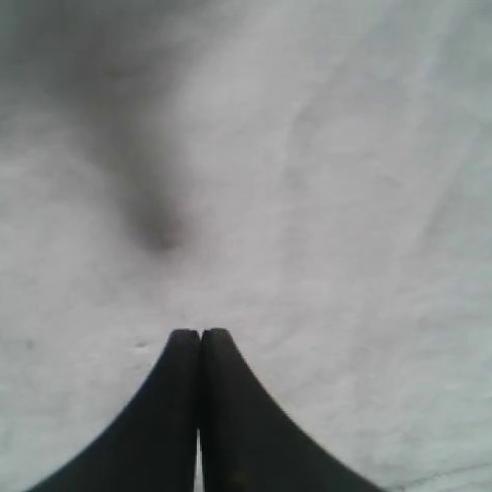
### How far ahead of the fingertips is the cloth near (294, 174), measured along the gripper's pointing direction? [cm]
2.0 cm

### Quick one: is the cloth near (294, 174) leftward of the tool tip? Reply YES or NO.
NO

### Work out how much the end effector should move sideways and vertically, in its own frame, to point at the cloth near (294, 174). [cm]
right 2.5 cm, up 4.0 cm

